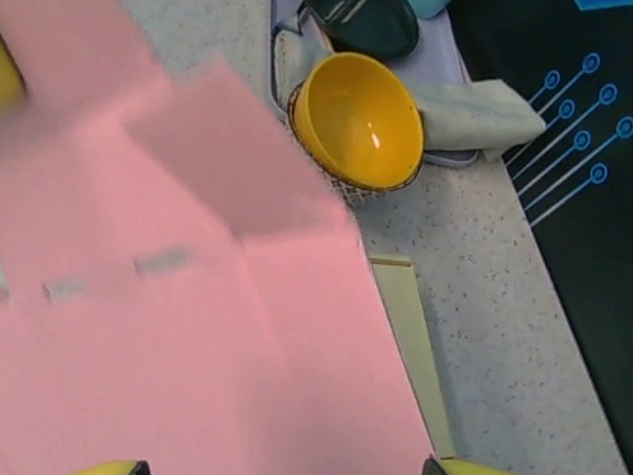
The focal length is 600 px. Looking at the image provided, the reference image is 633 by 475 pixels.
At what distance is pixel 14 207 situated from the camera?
0.592ft

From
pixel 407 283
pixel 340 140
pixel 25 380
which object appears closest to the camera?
pixel 25 380

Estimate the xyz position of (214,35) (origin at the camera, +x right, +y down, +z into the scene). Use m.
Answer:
(-0.097, -0.190, 0.566)

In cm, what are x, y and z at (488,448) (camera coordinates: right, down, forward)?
(12.8, 15.8, 44.4)

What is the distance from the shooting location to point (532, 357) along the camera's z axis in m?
0.507

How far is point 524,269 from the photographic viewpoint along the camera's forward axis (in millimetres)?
561

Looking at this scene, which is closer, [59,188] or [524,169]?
[59,188]

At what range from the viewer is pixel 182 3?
57.4cm

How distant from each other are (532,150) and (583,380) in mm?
225

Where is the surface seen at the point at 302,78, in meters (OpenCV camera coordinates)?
(-0.013, -0.140, 0.533)

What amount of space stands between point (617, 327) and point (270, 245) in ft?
1.455

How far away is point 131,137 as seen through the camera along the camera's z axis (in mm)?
156

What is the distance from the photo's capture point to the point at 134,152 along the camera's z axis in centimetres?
15.9

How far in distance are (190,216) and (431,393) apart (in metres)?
0.285

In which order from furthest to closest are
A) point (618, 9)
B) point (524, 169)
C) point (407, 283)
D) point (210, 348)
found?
point (524, 169), point (618, 9), point (407, 283), point (210, 348)

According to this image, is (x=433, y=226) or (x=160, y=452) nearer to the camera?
(x=160, y=452)

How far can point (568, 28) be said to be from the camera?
57.2 centimetres

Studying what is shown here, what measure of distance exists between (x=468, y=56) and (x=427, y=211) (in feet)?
0.804

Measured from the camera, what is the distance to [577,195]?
551 millimetres

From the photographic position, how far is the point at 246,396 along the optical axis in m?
0.170

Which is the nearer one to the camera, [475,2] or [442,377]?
[442,377]

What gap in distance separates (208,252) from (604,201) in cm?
45.6

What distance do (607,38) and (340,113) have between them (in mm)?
244
